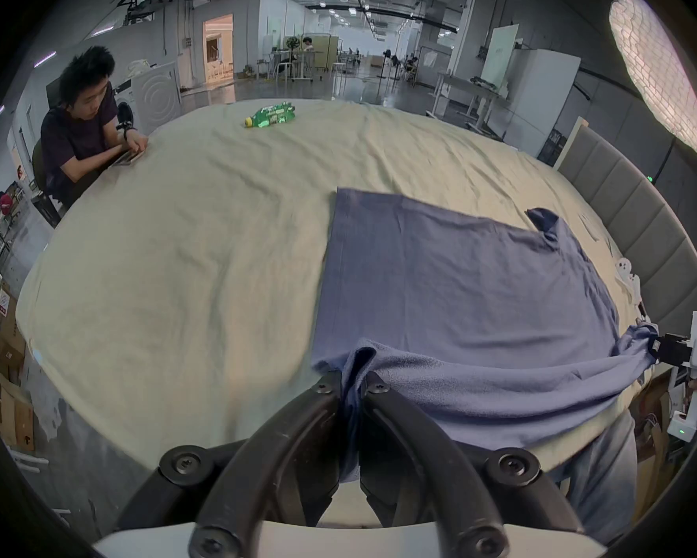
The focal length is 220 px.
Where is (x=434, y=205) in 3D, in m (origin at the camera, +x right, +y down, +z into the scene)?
(0.148, -0.127, 0.355)

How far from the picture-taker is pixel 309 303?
0.231m

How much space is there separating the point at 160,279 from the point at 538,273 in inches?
22.90

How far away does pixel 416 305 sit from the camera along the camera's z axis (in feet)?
0.802

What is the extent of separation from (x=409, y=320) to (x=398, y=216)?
16.8 centimetres

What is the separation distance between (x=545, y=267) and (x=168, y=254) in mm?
628

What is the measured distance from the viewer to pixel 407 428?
6.1 cm

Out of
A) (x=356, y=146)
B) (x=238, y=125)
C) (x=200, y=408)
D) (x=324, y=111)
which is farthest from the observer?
(x=324, y=111)

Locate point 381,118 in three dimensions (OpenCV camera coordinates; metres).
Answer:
(0.112, -0.553, 0.643)

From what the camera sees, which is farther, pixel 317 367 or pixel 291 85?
pixel 291 85

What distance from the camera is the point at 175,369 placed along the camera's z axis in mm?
170

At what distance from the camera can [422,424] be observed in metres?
0.063

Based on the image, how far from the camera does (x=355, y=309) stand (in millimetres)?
232

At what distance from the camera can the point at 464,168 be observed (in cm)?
48.3

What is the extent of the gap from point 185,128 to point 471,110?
16.539 ft

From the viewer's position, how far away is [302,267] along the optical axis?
25.6 centimetres

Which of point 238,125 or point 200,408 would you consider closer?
point 200,408

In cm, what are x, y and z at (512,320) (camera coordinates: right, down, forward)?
(21.9, 5.7, 24.6)

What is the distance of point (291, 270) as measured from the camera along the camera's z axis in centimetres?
25.2

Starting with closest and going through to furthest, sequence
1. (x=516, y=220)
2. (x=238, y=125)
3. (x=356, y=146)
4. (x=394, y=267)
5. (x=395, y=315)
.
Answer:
1. (x=395, y=315)
2. (x=394, y=267)
3. (x=516, y=220)
4. (x=356, y=146)
5. (x=238, y=125)

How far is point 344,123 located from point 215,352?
2.214 feet

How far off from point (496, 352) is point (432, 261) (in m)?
0.143

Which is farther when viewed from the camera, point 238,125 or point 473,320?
point 238,125
